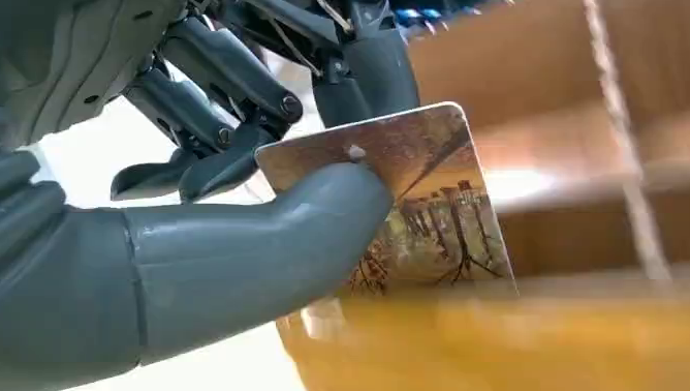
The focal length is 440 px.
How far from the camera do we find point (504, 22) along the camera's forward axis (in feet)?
0.671

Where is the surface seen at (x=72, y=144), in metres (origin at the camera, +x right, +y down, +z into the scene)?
(-0.253, -0.048, 0.415)

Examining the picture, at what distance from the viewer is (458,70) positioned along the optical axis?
0.223 metres

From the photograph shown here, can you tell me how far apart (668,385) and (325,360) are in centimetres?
8.3

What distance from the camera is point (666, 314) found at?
8.2 centimetres

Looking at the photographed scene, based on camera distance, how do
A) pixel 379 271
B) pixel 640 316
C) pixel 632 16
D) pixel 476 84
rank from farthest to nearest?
pixel 476 84
pixel 632 16
pixel 379 271
pixel 640 316

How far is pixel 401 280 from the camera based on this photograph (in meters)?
0.113

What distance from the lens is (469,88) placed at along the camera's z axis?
224 millimetres

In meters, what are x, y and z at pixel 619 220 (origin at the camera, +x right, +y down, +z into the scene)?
(0.067, 0.006, 0.106)

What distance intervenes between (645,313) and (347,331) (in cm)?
7.0

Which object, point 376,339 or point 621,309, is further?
point 376,339

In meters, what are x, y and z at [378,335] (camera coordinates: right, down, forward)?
(0.009, 0.037, 0.117)

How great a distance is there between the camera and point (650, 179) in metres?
0.100

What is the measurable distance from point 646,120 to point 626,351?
0.124 m

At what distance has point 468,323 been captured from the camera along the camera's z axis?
0.338 feet

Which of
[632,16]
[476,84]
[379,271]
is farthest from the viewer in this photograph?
[476,84]

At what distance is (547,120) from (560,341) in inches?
5.62

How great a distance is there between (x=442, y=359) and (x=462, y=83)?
15.5 centimetres

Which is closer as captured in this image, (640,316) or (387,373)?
(640,316)

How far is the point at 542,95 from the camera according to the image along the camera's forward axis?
21.0 cm

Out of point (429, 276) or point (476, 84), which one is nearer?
point (429, 276)

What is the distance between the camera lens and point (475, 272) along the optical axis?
102mm

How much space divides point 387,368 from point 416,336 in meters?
0.015
